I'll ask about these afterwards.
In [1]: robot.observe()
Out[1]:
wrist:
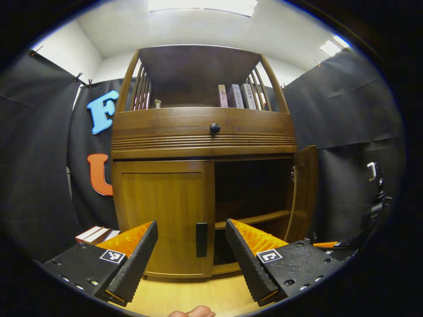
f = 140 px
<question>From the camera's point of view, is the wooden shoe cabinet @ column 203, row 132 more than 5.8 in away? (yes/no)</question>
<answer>Yes</answer>
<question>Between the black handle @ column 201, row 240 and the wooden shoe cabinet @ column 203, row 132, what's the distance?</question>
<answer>Around 13.1 in</answer>
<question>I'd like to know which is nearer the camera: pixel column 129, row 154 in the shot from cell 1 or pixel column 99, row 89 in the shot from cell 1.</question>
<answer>Pixel column 129, row 154 in the shot from cell 1</answer>
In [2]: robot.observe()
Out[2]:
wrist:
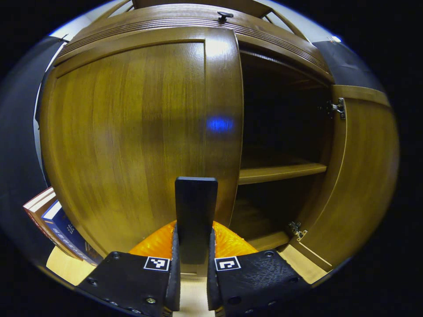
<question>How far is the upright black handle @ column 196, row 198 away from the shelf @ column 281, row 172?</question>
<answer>Around 6.2 in</answer>
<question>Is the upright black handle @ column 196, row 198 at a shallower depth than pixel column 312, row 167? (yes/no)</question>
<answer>Yes</answer>
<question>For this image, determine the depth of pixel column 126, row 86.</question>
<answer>Around 3.6 in</answer>
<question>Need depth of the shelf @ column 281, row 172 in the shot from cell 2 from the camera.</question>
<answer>Around 7.9 in</answer>
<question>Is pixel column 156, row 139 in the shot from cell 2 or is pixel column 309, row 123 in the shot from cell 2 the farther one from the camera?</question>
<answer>Pixel column 309, row 123 in the shot from cell 2</answer>
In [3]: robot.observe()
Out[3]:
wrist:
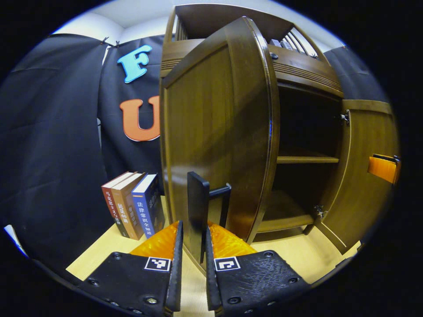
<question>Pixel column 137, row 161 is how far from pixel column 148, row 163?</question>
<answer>Around 3.0 in</answer>
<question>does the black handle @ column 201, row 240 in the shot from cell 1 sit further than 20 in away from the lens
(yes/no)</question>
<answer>No</answer>
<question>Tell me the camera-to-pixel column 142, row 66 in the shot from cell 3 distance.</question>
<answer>Around 24.7 in</answer>
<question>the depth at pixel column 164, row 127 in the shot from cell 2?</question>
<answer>Around 4.4 in</answer>
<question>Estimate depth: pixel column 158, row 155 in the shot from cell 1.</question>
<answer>Around 12.6 in</answer>
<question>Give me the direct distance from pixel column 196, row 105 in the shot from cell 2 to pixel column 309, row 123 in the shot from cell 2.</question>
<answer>Around 12.6 in</answer>
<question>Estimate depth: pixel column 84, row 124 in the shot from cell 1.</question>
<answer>Around 25.0 in</answer>
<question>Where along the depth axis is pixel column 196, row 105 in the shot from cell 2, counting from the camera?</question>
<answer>Around 4.4 in</answer>
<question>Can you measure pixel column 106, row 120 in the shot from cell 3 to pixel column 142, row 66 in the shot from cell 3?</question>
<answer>Around 17.6 in</answer>
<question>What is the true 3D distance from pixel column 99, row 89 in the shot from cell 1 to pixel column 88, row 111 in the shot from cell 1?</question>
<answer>Around 10.2 in</answer>
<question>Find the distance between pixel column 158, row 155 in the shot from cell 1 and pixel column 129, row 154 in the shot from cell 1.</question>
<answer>Around 3.0 in</answer>
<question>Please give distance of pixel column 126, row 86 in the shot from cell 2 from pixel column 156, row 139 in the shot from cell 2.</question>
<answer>Around 2.5 in</answer>
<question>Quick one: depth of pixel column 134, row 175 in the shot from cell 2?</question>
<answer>Around 4.6 in</answer>
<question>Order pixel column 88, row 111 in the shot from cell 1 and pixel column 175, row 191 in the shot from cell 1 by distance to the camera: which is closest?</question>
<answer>Pixel column 175, row 191 in the shot from cell 1</answer>
